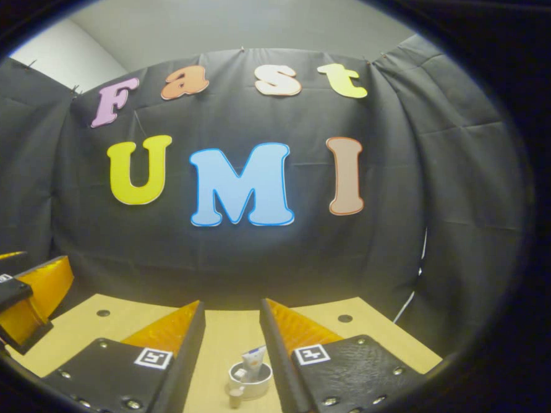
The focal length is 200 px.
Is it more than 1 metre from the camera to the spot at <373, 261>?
No

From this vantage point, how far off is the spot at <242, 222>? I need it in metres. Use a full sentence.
The depth of the spot at <242, 222> is 0.65 metres.

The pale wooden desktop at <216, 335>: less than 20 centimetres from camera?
No

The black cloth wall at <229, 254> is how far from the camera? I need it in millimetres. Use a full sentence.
The camera is separated from the black cloth wall at <229, 254> by 647 millimetres.

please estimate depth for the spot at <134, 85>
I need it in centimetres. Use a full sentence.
Looking through the camera, the spot at <134, 85> is about 57 centimetres away.

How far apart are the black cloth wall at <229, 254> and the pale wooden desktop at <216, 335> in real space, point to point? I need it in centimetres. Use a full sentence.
distance from the black cloth wall at <229, 254> to the pale wooden desktop at <216, 335> is roughly 31 centimetres

